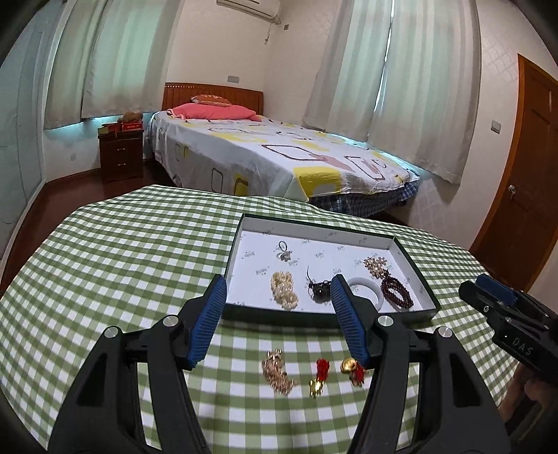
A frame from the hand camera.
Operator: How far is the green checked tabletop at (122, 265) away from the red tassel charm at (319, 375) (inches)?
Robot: 12 inches
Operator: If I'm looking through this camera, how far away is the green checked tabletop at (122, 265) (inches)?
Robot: 10 inches
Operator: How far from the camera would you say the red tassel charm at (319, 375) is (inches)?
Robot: 7 inches
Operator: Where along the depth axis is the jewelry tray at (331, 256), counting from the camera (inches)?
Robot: 15 inches
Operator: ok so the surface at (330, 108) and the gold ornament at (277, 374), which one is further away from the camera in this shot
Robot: the surface at (330, 108)
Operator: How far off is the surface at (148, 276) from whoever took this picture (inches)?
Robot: 10 inches
